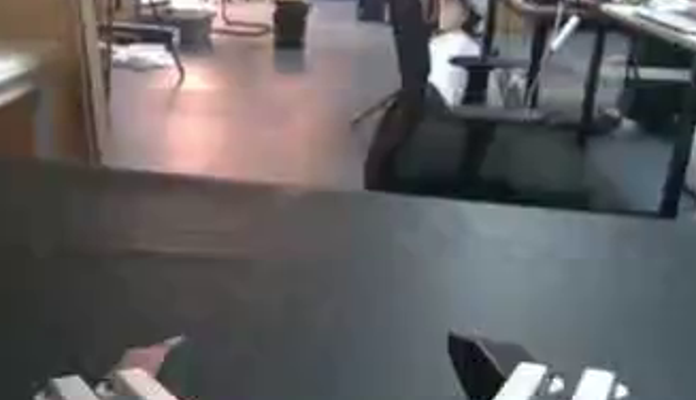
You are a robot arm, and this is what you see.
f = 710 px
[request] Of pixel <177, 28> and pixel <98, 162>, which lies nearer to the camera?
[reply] pixel <98, 162>
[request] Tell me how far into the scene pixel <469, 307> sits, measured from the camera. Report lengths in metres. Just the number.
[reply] 0.485
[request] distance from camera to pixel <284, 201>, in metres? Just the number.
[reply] 0.622
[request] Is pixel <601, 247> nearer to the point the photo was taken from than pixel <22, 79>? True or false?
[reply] true
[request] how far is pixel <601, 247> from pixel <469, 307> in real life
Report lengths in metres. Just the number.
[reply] 0.155
